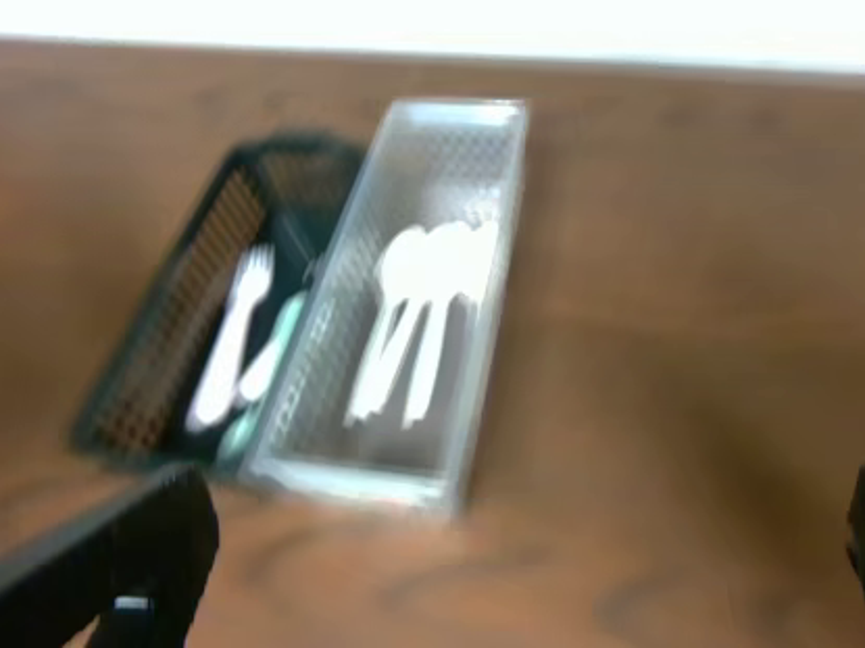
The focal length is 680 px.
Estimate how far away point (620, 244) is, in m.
0.59
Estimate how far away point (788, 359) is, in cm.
51.2
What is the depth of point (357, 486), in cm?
38.9
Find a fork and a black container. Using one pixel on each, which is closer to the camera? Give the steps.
Fork: at (213, 399), depth ~ 51.3 cm
Black container: at (272, 201), depth ~ 61.1 cm
Comparison: 51.3 < 61.1
Answer: fork
